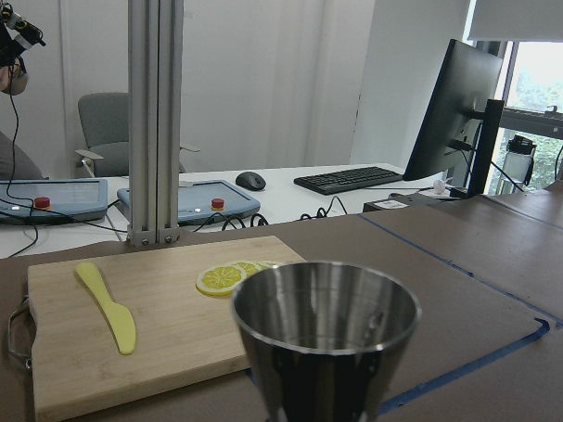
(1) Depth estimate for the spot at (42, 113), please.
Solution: 217.4 cm
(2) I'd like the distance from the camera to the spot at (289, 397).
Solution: 19.0 cm
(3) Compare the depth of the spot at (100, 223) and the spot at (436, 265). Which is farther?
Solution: the spot at (100, 223)
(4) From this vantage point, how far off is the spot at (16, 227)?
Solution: 87.1 cm
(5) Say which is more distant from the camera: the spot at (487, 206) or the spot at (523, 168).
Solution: the spot at (523, 168)
